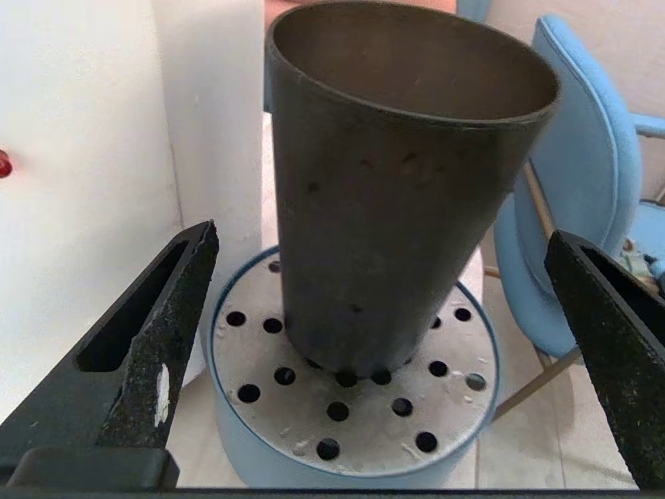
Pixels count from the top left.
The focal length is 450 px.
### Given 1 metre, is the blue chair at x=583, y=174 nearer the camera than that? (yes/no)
yes

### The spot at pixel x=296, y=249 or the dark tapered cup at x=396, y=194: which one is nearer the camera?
the dark tapered cup at x=396, y=194

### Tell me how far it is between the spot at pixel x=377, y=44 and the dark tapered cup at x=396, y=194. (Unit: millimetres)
around 65 millimetres

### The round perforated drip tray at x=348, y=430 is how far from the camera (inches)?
around 6.2 inches

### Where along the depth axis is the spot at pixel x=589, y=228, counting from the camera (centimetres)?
around 58.1 centimetres

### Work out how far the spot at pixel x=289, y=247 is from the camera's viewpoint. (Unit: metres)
around 0.137 metres

